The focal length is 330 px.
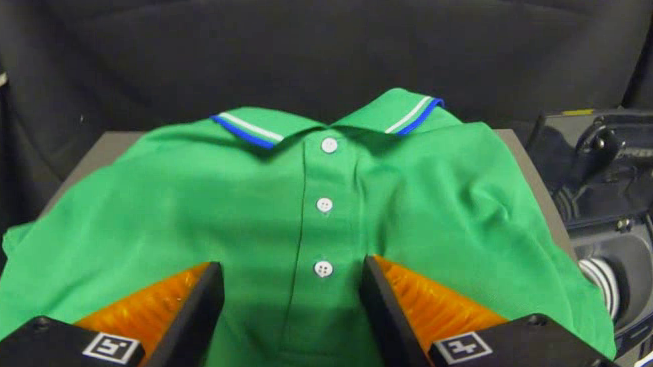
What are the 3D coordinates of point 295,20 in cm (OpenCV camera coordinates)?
(-5.6, -35.9, 55.9)

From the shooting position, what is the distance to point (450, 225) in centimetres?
16.6

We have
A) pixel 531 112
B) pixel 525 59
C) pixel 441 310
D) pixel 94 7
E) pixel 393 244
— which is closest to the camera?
pixel 441 310

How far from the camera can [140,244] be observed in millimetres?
160

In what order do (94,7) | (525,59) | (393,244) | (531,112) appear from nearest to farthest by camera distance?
(393,244), (94,7), (525,59), (531,112)

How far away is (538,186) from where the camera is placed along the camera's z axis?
0.699 ft

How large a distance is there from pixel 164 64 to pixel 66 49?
287 mm

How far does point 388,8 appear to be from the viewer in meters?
0.545

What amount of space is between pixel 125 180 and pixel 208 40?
526 mm

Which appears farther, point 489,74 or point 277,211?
point 489,74

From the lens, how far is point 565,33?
22.45 inches

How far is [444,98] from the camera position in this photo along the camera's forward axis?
2.348 ft

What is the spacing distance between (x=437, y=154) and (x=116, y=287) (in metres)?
0.206

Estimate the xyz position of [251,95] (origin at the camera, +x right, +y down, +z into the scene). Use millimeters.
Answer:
(-165, -222, 687)

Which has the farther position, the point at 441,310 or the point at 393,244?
the point at 393,244

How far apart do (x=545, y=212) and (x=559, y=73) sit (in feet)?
2.442

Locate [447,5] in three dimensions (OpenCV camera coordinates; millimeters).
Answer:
(257, -399, 538)

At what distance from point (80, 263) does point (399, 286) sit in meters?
0.164

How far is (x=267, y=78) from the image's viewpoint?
0.657 metres

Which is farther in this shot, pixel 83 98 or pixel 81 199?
pixel 83 98

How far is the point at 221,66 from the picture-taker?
62.6cm

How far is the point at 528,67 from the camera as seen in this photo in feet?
2.134

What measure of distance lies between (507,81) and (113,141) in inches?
31.85
